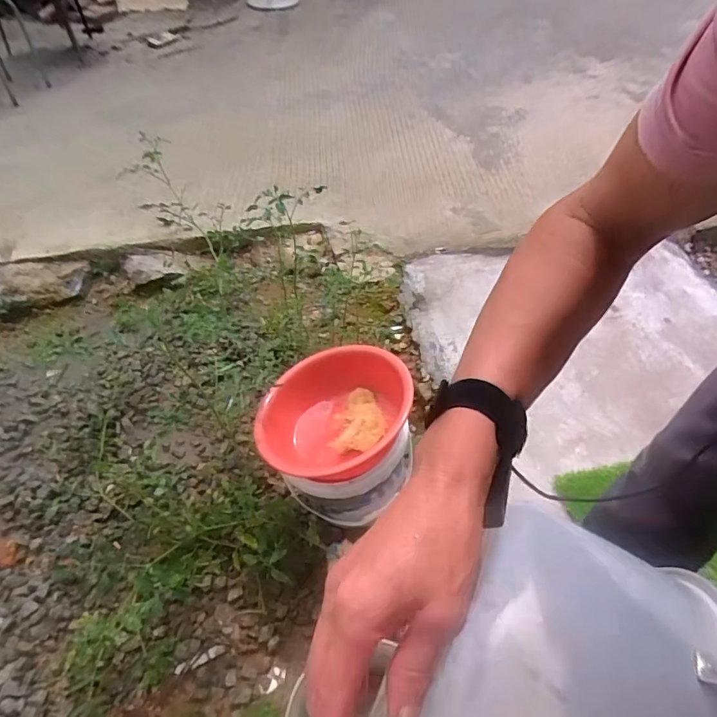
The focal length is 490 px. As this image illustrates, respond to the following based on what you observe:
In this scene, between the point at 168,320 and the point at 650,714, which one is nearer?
the point at 650,714

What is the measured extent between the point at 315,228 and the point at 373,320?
1.630ft

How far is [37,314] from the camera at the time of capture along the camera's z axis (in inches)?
64.55

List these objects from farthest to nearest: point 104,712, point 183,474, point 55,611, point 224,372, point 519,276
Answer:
point 224,372
point 183,474
point 55,611
point 104,712
point 519,276

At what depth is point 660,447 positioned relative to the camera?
2.091 ft

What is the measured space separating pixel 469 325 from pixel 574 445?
478 millimetres

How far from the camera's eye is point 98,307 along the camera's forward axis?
1.710 m

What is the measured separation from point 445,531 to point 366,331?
134.7 centimetres

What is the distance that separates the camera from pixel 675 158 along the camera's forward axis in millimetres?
278

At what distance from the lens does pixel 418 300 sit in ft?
5.176

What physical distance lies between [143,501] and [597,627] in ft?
3.635

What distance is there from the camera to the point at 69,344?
1.615 m

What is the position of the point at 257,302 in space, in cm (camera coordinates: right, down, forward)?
(-33.5, -18.4, 161.2)

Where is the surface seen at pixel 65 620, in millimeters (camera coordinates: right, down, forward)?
(-637, 571, 1062)

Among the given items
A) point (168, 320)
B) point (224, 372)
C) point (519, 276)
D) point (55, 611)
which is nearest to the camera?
point (519, 276)

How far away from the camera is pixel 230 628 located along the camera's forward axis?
1054 millimetres

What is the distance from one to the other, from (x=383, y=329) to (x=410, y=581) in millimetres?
1325

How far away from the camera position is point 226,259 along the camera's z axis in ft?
5.914

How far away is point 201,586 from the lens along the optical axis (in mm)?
1104

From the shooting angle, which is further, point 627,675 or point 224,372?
point 224,372

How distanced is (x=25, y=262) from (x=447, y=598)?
1.980 meters

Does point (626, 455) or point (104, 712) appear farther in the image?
point (626, 455)

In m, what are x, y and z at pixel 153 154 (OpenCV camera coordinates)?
(-0.745, -0.740, 1.771)
